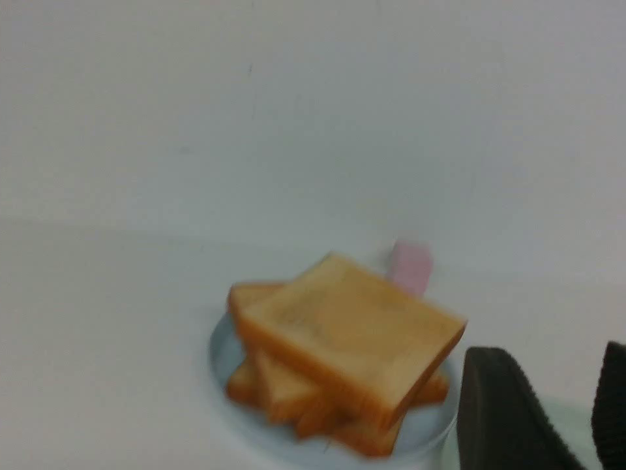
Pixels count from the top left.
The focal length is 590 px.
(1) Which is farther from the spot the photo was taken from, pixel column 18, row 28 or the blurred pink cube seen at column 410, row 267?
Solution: blurred pink cube seen at column 410, row 267
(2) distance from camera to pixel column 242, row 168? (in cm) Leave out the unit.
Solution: 55.7
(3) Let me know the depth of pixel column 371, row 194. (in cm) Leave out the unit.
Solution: 58.4
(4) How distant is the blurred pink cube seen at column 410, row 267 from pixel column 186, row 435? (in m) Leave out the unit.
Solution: 0.283
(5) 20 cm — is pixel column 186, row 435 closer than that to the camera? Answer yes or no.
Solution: No
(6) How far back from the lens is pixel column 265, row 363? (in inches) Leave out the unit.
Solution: 13.7
